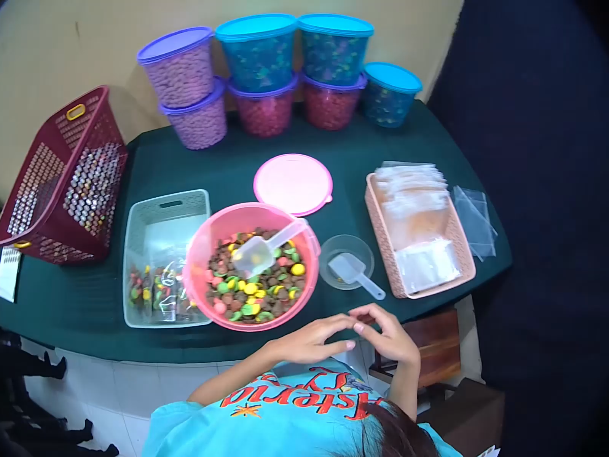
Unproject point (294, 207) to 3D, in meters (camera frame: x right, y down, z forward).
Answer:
(-0.025, -0.052, 0.576)

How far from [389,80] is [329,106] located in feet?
0.76

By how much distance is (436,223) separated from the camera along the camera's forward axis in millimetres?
551

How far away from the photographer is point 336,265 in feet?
1.71

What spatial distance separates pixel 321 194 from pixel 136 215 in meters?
0.49

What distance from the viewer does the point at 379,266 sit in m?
0.53

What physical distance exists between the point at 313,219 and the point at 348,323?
0.31 metres

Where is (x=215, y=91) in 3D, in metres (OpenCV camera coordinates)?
(-0.246, -0.385, 0.537)

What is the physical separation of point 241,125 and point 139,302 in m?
0.59

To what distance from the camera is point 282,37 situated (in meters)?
0.41

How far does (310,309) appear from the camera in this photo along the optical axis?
1.605 feet

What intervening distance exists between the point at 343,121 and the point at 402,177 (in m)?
0.31

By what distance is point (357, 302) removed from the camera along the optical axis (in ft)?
1.64

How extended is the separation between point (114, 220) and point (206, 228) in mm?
394

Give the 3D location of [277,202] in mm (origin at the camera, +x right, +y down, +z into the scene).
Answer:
(-67, -65, 573)

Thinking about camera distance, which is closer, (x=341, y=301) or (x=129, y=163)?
(x=341, y=301)

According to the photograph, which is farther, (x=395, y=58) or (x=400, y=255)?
(x=395, y=58)

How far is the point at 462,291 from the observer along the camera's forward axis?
49.7 centimetres

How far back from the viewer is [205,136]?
24.49 inches

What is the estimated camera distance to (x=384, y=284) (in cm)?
50.1
